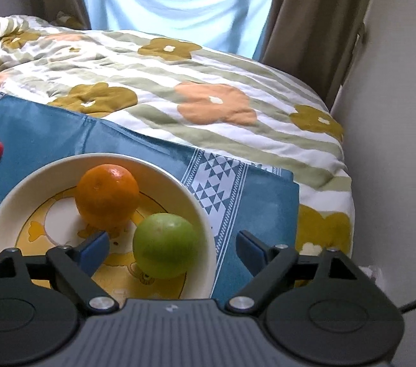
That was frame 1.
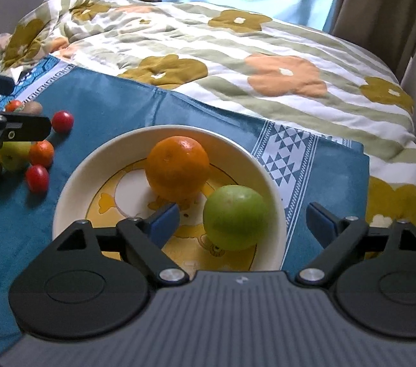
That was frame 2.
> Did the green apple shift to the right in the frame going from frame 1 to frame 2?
yes
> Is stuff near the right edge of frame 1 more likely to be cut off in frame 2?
yes
